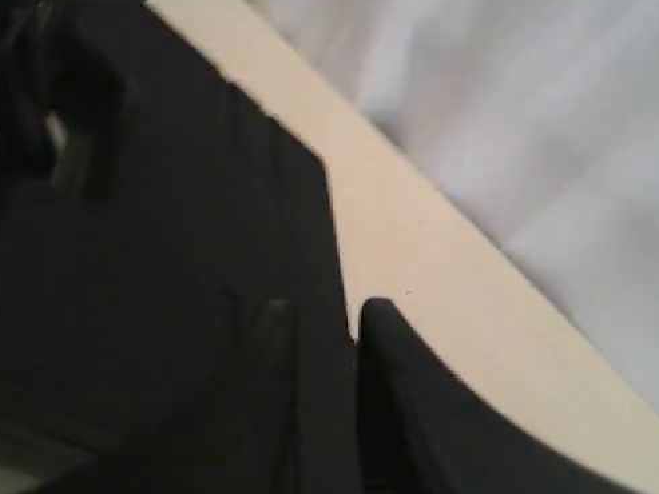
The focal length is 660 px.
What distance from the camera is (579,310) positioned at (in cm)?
59.3

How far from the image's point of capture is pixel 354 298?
490 millimetres

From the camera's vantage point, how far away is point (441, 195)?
64.3cm

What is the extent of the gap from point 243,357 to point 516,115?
0.51 m

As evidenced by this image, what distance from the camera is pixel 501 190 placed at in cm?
59.6

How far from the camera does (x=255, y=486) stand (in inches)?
2.47

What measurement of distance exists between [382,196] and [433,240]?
6.0cm

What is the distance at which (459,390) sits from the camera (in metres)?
0.09

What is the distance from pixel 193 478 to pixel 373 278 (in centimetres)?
45.5

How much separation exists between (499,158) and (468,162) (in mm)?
31

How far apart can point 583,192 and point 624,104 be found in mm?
81

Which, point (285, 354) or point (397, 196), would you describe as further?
point (397, 196)

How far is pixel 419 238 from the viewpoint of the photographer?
58.1 centimetres

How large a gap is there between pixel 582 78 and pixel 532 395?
247 millimetres

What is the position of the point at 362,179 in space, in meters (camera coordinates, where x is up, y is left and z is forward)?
(0.061, -0.030, 0.596)

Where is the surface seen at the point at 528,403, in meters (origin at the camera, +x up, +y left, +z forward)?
(-0.117, -0.149, 0.514)

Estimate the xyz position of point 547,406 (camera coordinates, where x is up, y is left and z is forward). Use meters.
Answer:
(-0.121, -0.166, 0.524)

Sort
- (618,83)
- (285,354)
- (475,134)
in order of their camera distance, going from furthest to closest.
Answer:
(475,134) → (618,83) → (285,354)

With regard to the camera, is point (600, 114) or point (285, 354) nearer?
point (285, 354)

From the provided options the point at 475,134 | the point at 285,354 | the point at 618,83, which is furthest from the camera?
the point at 475,134

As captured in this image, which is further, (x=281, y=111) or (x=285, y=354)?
(x=281, y=111)

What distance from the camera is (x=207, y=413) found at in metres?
0.08

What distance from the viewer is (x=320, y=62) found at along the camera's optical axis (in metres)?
0.66
